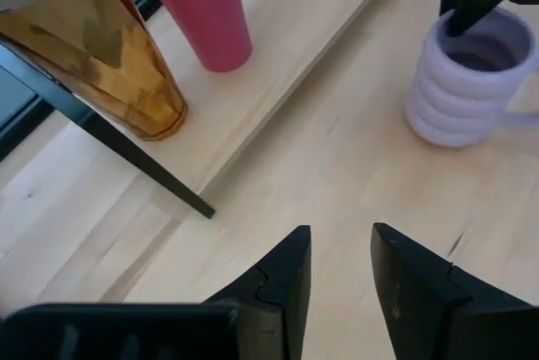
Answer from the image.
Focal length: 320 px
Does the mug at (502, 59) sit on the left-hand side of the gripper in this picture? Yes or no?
No.
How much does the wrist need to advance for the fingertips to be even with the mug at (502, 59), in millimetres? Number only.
197
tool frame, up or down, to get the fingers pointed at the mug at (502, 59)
up
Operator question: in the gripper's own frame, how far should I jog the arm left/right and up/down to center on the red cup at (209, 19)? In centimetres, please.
left by 9.4, up by 9.4
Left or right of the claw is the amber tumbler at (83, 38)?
left
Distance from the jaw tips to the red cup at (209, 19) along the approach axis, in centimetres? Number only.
21.4
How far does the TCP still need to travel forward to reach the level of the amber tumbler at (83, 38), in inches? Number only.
4.6
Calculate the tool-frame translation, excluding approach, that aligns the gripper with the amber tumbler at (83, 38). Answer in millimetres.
left by 147, up by 72
